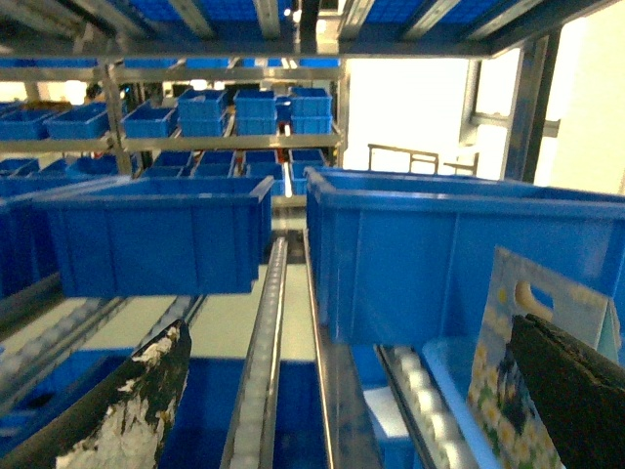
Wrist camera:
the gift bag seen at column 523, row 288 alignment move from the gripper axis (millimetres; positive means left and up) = (-141, -107)
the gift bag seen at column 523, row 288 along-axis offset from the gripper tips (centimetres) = 16
